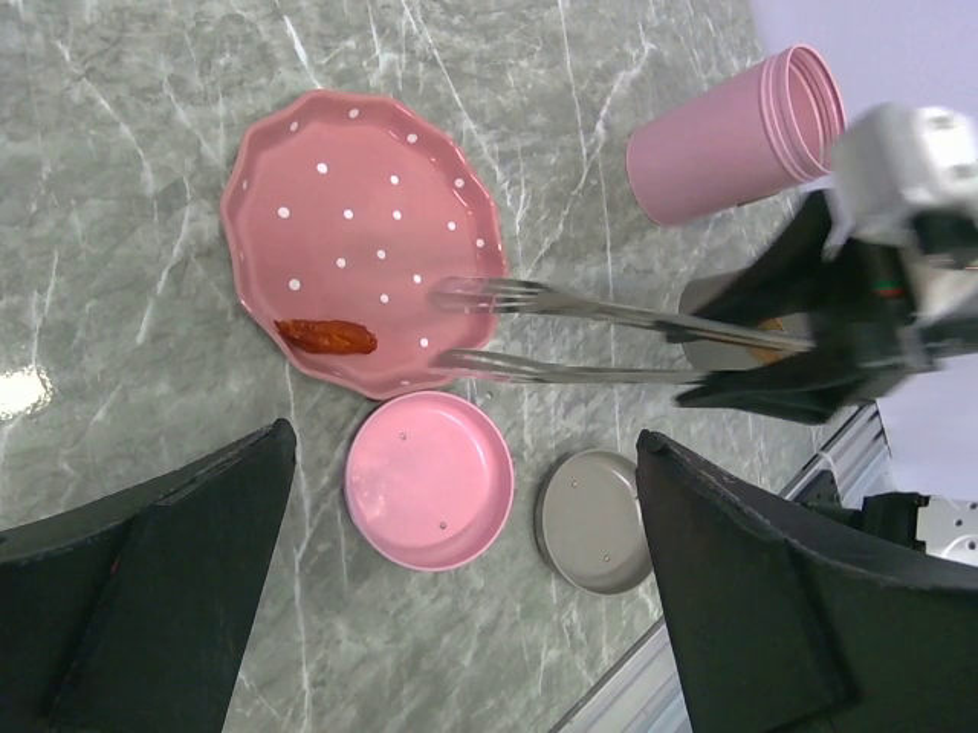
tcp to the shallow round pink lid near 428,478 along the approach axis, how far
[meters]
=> approx. 0.116 meters
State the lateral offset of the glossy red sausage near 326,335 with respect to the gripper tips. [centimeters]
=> left by 9.0 centimeters
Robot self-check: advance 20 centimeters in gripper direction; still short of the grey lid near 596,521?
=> no
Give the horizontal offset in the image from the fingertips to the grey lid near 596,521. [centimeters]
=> right by 9.3 centimeters
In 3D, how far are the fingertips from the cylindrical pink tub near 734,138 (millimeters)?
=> approx. 448 millimeters
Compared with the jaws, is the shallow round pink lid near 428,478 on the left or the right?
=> left
